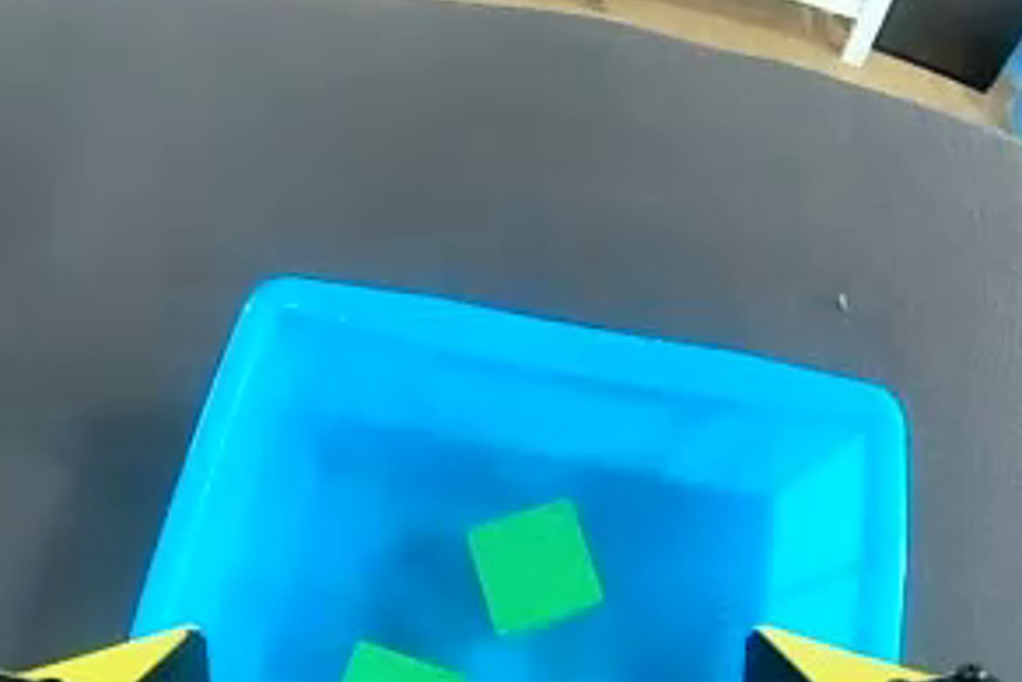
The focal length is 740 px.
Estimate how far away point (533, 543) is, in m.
0.189
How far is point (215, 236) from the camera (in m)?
0.273
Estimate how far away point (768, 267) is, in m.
0.267
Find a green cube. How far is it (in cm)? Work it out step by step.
Pixel: (530, 561)
Opposite edges: (480, 585), (587, 551)
Apparent size = √((587 - 480)² + (585 - 551)²) = 112 px
True size ≈ 2.9 cm
Depth = focal length · true size / apparent size = 740 · 2.9 / 112 = 19.2 cm
